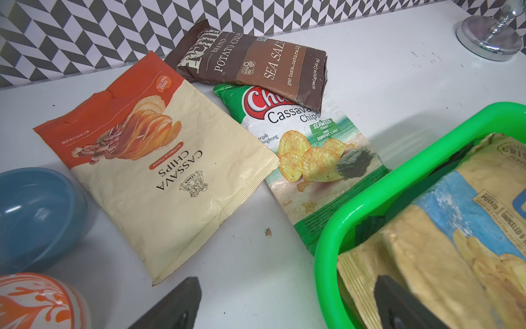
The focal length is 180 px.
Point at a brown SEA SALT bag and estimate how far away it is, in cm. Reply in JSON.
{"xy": [256, 62], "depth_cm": 30.3}
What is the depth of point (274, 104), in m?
0.284
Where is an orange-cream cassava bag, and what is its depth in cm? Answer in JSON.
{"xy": [159, 159], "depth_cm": 22.7}
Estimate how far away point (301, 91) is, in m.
0.297
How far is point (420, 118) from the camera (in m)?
0.332
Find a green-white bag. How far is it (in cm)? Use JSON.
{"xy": [307, 147], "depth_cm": 27.4}
